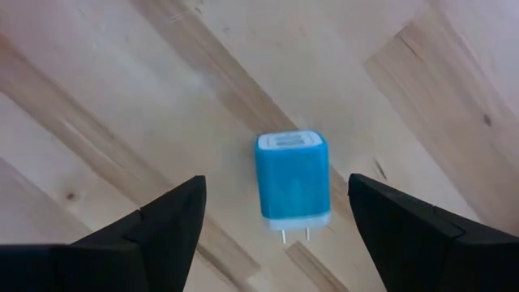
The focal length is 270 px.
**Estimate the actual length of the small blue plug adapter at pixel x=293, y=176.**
About 0.048 m

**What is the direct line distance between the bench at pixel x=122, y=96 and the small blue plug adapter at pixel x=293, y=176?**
About 0.098 m

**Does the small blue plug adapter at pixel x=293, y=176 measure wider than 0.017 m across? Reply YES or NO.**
YES

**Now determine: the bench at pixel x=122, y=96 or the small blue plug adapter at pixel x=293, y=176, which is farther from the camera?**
The bench

